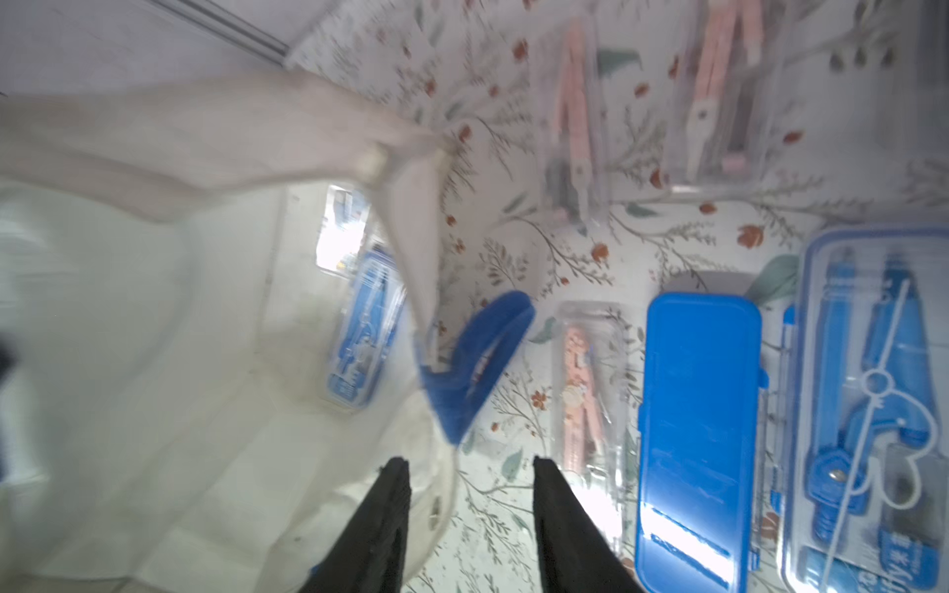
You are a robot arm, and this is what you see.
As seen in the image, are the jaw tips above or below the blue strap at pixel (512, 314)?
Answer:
Below.
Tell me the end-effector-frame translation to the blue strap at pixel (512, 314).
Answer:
3 cm right, 4 cm down and 15 cm forward.
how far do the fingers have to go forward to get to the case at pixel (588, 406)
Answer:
11 cm.
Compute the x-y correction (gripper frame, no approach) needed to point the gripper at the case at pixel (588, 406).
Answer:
8 cm right and 8 cm down.
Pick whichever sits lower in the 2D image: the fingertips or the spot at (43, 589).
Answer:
The spot at (43, 589).
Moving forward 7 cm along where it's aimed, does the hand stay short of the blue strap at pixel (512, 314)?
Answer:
Yes.
